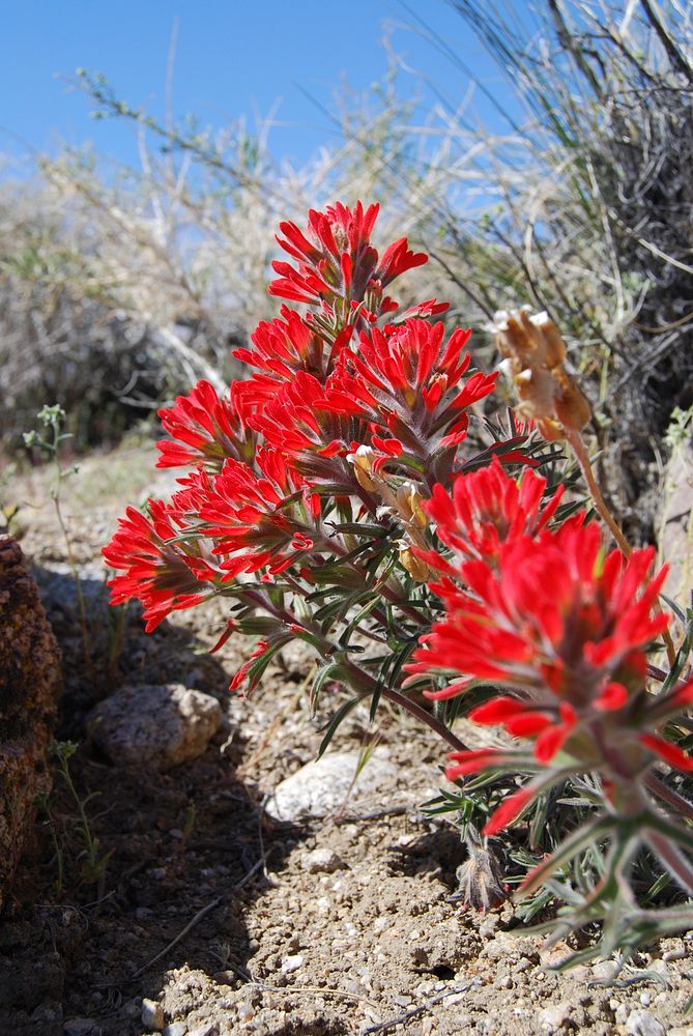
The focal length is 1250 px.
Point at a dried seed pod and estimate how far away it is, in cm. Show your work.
Position in the image: (541, 373)
Edges: (512, 312), (568, 430)
Apparent size = sqrt((568 - 512)**2 + (430 - 312)**2) = 131 px
Physical size ~ 3.8 cm
Distance = focal length * physical size / apparent size = 1250 * 3.8 / 131 = 36.3 cm
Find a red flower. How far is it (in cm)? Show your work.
Position in the image: (340, 260)
Edges: (273, 262), (427, 260)
Apparent size = sqrt((427 - 273)**2 + (262 - 260)**2) = 154 px
Physical size ~ 5.5 cm
Distance = focal length * physical size / apparent size = 1250 * 5.5 / 154 = 44.6 cm
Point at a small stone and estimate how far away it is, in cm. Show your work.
Position in the image: (154, 725)
Edges: (89, 730), (221, 719)
Apparent size = sqrt((221 - 89)**2 + (730 - 719)**2) = 132 px
Physical size ~ 6.0 cm
Distance = focal length * physical size / apparent size = 1250 * 6.0 / 132 = 56.8 cm
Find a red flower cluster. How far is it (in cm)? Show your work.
Position in the image: (302, 423)
Edges: (147, 619), (424, 255)
Apparent size = sqrt((424 - 147)**2 + (619 - 255)**2) = 457 px
Physical size ~ 15.3 cm
Distance = focal length * physical size / apparent size = 1250 * 15.3 / 457 = 41.8 cm
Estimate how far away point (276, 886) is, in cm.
49.9
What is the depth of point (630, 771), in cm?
31.1
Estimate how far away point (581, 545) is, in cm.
30.6
